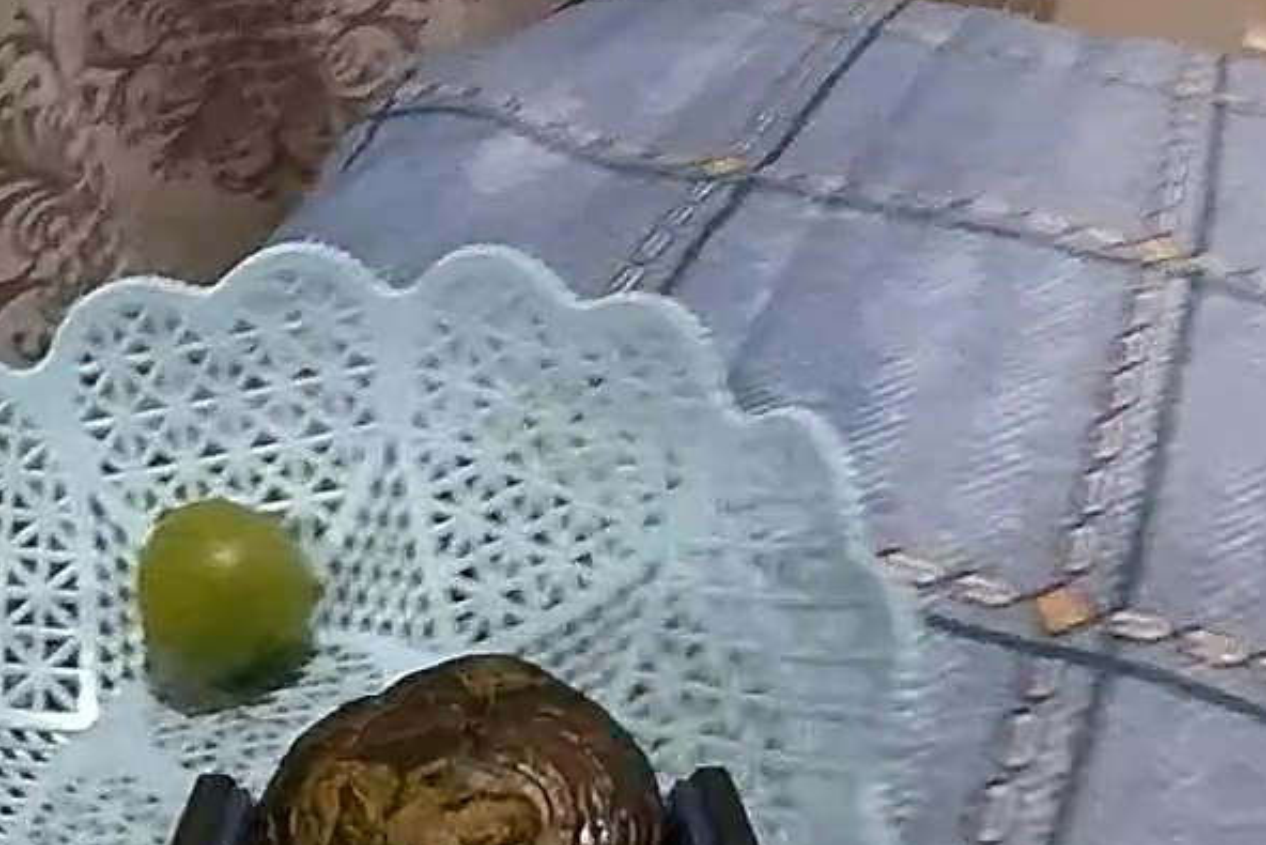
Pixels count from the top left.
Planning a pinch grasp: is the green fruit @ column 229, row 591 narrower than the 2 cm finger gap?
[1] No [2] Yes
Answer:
1
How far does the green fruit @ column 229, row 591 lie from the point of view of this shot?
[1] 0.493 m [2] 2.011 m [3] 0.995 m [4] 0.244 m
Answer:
4
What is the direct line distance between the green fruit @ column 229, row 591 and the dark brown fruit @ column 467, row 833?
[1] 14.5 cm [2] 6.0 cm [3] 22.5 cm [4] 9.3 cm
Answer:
1
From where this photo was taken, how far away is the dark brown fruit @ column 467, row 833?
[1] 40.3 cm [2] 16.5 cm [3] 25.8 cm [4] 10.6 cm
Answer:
4
